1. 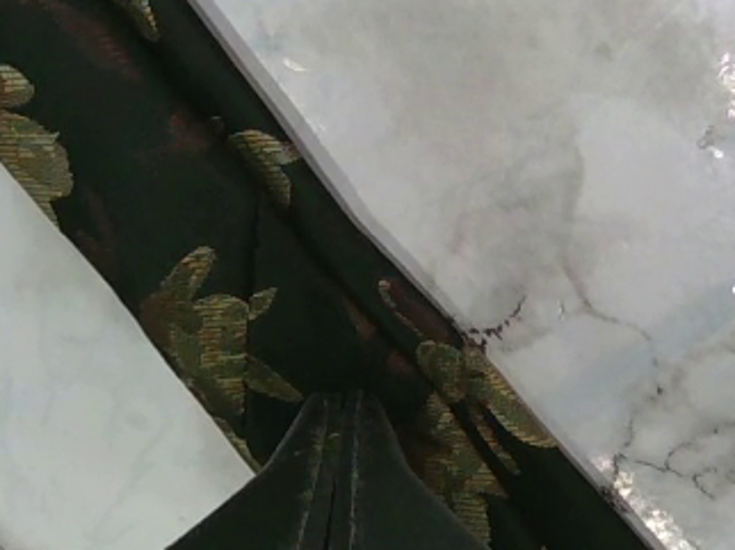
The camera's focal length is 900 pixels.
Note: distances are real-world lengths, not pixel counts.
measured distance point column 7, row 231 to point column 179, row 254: 35 mm.
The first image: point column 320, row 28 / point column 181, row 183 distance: 33 mm.
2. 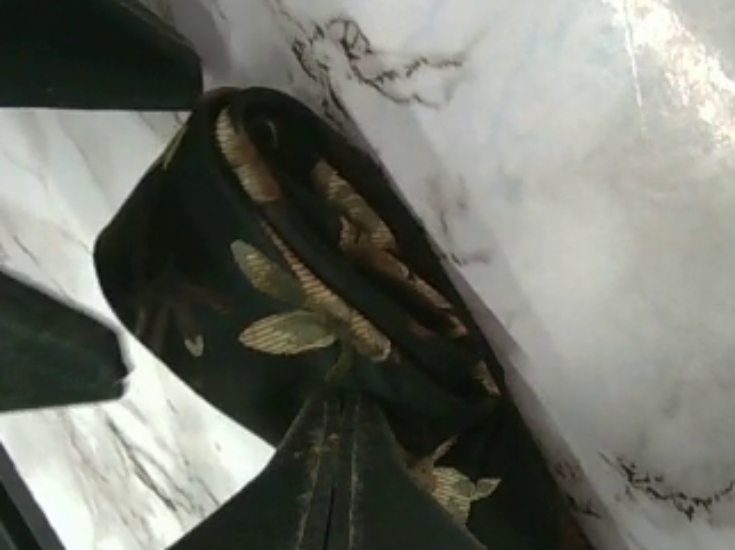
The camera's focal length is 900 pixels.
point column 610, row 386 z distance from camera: 142 mm.
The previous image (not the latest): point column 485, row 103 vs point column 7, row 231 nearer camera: Point column 485, row 103.
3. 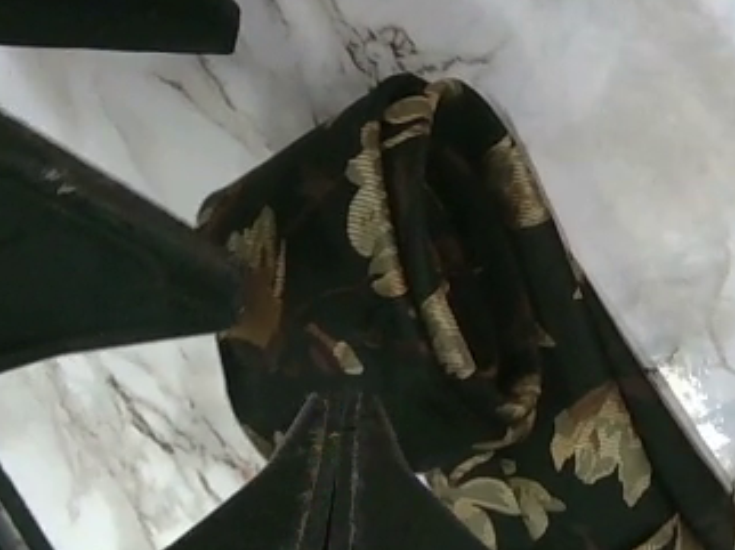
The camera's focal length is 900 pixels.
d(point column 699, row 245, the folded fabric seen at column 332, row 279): 80 mm.
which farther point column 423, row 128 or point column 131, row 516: Point column 131, row 516.
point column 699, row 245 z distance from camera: 188 mm.
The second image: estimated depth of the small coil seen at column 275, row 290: 138 mm.
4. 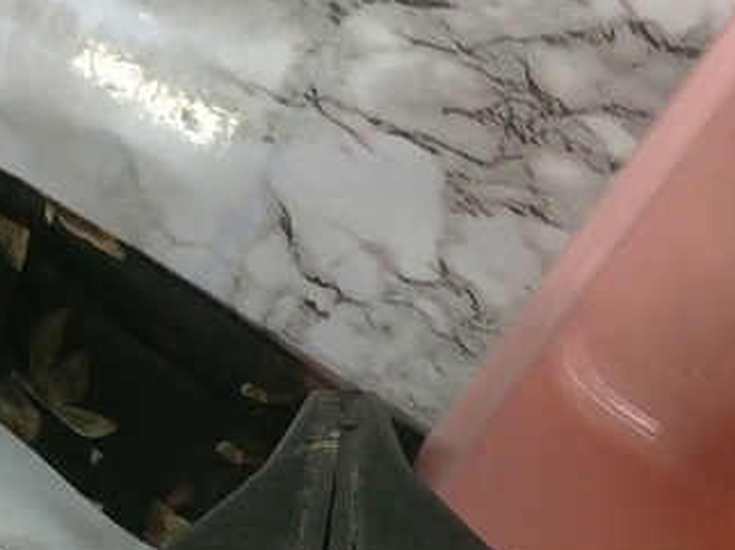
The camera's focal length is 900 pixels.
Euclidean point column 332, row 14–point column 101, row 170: 71 mm.
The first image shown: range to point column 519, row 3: 131 mm.
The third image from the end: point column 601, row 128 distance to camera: 130 mm.
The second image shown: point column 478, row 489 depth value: 146 mm.
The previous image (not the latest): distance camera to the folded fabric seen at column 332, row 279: 168 mm.
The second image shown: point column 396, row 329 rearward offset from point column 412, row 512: 46 mm.
